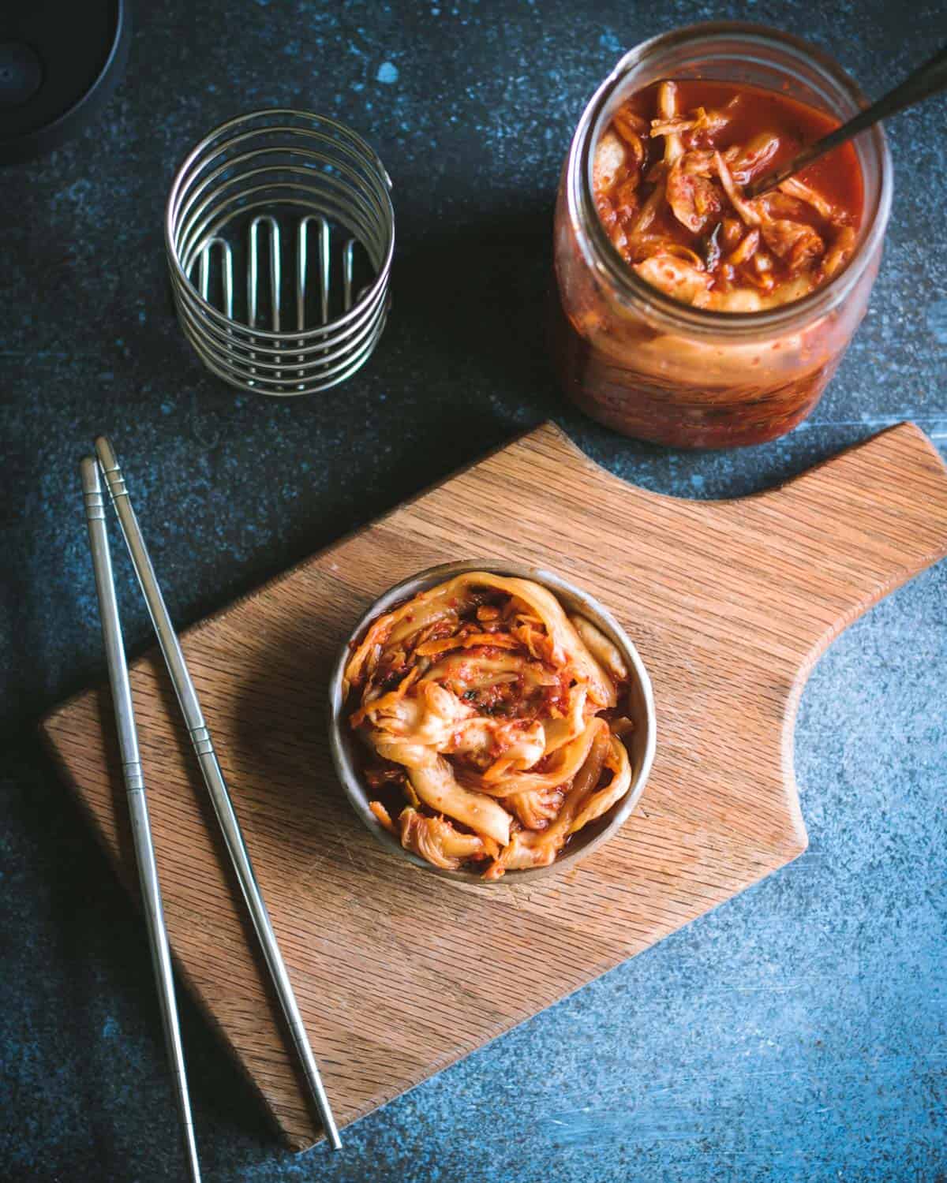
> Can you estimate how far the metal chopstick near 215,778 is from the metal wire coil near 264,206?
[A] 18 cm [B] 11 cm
A
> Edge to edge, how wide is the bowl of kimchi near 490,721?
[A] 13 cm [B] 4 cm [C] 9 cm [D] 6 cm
C
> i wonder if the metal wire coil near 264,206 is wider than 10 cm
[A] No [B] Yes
A
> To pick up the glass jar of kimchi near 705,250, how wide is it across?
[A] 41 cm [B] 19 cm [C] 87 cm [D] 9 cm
D
